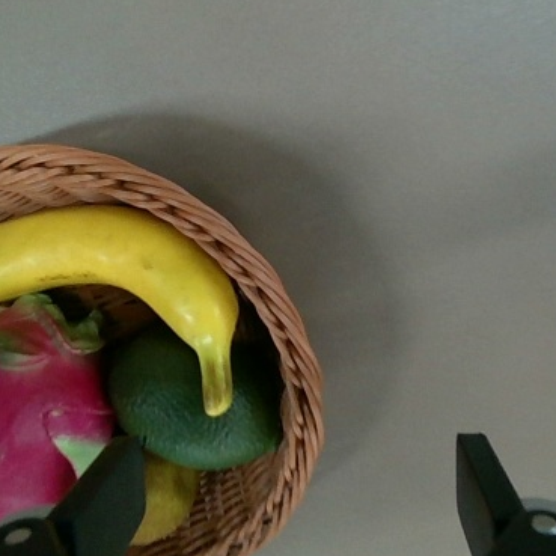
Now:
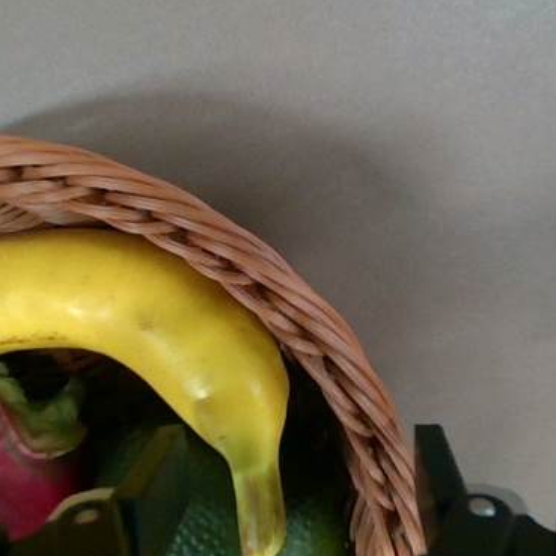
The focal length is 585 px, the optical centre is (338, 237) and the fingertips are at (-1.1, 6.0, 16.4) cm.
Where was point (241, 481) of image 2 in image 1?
[204, 363]
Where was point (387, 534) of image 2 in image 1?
[298, 405]
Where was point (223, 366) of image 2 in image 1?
[195, 293]
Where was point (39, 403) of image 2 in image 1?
[74, 322]
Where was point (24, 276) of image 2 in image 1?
[68, 235]
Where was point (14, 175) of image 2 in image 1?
[68, 170]
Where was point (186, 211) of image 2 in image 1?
[174, 195]
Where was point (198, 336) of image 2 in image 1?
[179, 274]
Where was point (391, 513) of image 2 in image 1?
[300, 390]
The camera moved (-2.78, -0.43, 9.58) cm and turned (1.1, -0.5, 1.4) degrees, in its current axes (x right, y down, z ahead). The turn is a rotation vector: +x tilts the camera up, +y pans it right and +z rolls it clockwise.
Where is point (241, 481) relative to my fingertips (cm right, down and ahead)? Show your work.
Match in image 1: (204, 363)
Lens distortion: small
Corrected for the turn = (204, 363) rotated by (-1.1, 0.5, -1.4) degrees = (212, 378)
Disparity in y = 378 - 481 = -103 px
Pixels from centre = 378 - 237 = 141 px
Depth = (focal length · move down - pixels from centre · move ahead) / disparity = (585 · (-0.43) - 141 · 9.58) / (-103) = (-251.55 - 1350.78) / (-103) = -1602.33 / (-103) = 15.6 cm
Right of the camera = (x - centre x) · depth / focal length = (241 - 338) · 15.6 / 585 = -2.6 cm
Down from the camera = (y - centre y) · depth / focal length = (481 - 237) · 15.6 / 585 = 6.5 cm
From the fingertips = (right, down, depth) - fingertips = (-2.6, 6.5, 15.6) - (-1.1, 6.0, 16.4) = (-1.5, 0.5, -0.8) cm
Between the fingers? yes
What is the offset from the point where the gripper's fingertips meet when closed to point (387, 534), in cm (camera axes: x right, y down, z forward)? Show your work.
Match in image 1: (298, 405)
Lens distortion: small
Corrected for the turn = (298, 405) rotated by (-1.1, 0.5, -1.4) degrees = (307, 418)
Disparity in y = 418 - 534 = -116 px
Pixels from centre = 418 - 237 = 181 px
Depth = (focal length · move down - pixels from centre · move ahead) / disparity = (585 · (-0.43) - 181 · 9.58) / (-116) = (-251.55 - 1733.98) / (-116) = -1985.53 / (-116) = 17.1 cm
Right of the camera = (x - centre x) · depth / focal length = (387 - 338) · 17.1 / 585 = 1.4 cm
Down from the camera = (y - centre y) · depth / focal length = (534 - 237) · 17.1 / 585 = 8.7 cm
From the fingertips = (right, down, depth) - fingertips = (1.4, 8.7, 17.1) - (-1.1, 6.0, 16.4) = (2.5, 2.7, 0.7) cm
Between the fingers? no
